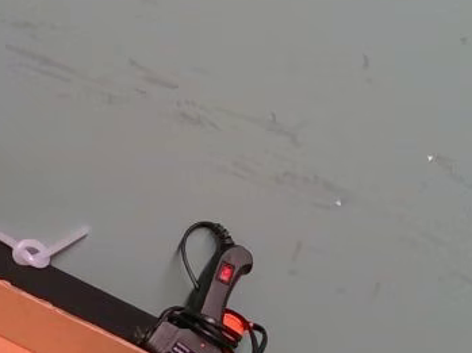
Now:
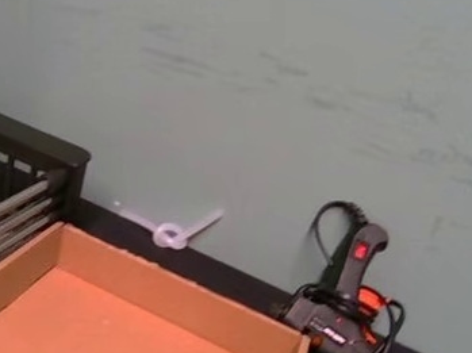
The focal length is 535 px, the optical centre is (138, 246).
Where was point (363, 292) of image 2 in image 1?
[227, 316]
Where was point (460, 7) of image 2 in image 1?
[321, 34]
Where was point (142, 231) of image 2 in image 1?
[1, 247]
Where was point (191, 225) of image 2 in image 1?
[54, 242]
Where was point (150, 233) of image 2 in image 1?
[10, 249]
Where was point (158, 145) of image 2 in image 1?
[21, 153]
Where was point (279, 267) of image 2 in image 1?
[145, 289]
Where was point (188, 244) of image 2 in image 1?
[51, 262]
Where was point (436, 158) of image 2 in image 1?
[297, 182]
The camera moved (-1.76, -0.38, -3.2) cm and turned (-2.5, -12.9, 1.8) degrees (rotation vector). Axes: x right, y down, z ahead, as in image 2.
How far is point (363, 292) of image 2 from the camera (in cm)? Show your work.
Match in image 1: (227, 316)
Lens distortion: small
Corrected for the turn = (227, 316) rotated by (2.5, 12.9, -1.8) degrees = (359, 291)
Shift in x = 359 - 363 = -4 px, too small to triangulate
Depth ≈ 39.1 cm
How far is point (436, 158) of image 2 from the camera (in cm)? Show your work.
Match in image 1: (297, 182)
Lens distortion: small
Corrected for the turn = (297, 182) rotated by (2.5, 12.9, -1.8) degrees = (439, 143)
Shift in y = 143 - 158 = -15 px
Pixels from centre = 143 - 246 = -103 px
Depth = (focal length · move down - pixels from centre · move ahead) / shift = (535 · (-0.38) - (-103) · (-3.2)) / (-15) = (-203.3 - 329.6) / (-15) = -532.9 / (-15) = 35.5 cm
